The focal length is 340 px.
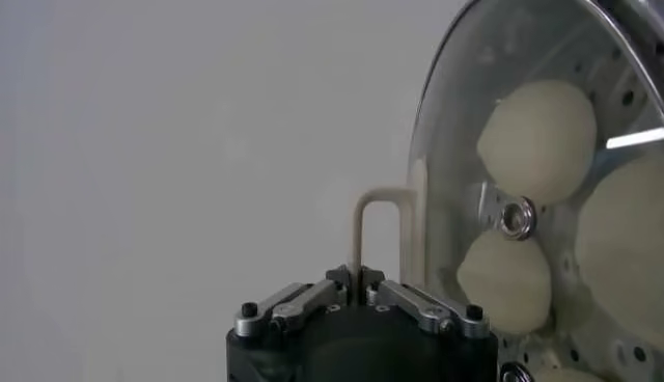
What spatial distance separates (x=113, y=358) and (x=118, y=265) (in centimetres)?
14.2

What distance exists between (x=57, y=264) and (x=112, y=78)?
0.997 feet

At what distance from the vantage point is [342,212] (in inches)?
21.57

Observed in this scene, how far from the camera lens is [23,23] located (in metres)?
0.543

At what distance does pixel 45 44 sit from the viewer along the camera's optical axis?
54.4cm

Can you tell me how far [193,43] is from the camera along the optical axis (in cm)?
55.8

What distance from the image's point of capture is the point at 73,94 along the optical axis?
21.28 inches

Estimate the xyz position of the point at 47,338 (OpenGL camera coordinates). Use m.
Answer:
(-0.440, -0.224, -0.519)

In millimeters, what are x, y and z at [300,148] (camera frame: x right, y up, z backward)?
(-54, 70, -553)

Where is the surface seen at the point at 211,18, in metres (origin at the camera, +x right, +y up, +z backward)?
(-0.204, 0.289, -0.563)

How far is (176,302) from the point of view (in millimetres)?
527

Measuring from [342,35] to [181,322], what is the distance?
20.87 inches

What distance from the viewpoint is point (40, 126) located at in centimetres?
53.5

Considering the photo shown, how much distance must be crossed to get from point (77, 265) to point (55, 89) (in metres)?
0.281

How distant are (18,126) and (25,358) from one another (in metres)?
0.359

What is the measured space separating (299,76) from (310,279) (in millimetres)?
330

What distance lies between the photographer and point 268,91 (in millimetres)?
558

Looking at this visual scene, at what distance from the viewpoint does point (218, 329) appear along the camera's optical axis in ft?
1.725
